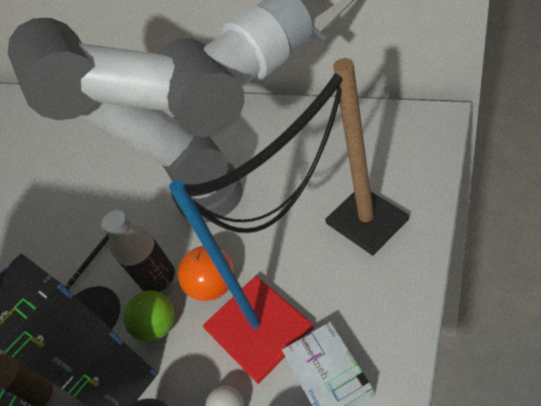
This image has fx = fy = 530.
**Question:** Depth to the bottle located at (139, 254), please.
**Answer:** 64.9 cm

**Question:** In this photo, does the box located at (328, 370) lie less than 40 cm from the point the shot was taken from? Write 1 for yes and 0 for no.
**Answer:** 0

**Question:** Is pixel (181, 190) further back in the scene than the cylinder located at (18, 380)? Write 1 for yes and 0 for no.
**Answer:** 0

**Question:** depth from camera for pixel (37, 30)
**Answer:** 55.7 cm

**Question:** Compute the depth of pixel (385, 226) in camera coordinates.
**Answer:** 69.4 cm

**Question:** Tell me how far into the scene pixel (301, 51) sits, measured from the camera.
**Answer:** 85.6 cm

**Question:** distance camera pixel (10, 117)
**Answer:** 106.9 cm

**Question:** Work out how far pixel (137, 239) is from the camera's viewpoint.
**Answer:** 64.4 cm

